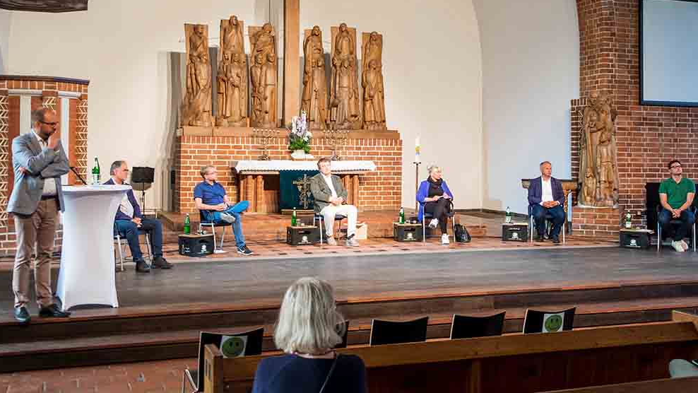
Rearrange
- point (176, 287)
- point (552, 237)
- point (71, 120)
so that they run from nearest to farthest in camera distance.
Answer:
point (176, 287) → point (71, 120) → point (552, 237)

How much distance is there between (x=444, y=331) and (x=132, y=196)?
3.43 meters

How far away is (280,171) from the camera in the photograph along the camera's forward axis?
10963 mm

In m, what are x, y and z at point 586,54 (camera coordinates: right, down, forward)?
(3.43, -2.06, 11.16)

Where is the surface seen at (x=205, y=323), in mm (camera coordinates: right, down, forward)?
(-988, 876, 5334)

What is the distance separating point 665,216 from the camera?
8.98 metres

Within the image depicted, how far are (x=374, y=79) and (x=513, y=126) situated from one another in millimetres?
2725

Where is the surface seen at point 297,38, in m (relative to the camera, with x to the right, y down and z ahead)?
(-0.83, -2.51, 12.28)

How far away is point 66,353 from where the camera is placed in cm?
475

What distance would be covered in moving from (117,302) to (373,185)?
717 centimetres

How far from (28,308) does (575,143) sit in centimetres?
862

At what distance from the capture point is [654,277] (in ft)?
22.5

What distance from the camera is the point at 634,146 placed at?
425 inches

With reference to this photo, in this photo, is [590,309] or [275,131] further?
[275,131]

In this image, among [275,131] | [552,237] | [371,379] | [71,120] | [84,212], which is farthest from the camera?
[275,131]

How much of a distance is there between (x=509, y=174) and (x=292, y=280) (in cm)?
784

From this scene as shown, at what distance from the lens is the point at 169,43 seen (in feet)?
41.2

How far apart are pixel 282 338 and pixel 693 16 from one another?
34.5 feet

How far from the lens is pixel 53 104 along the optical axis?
25.7 feet

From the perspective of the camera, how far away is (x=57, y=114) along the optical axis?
7825 mm

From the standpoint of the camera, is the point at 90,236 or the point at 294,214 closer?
the point at 90,236

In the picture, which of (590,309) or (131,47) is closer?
(590,309)

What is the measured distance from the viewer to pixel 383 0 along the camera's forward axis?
13.7m
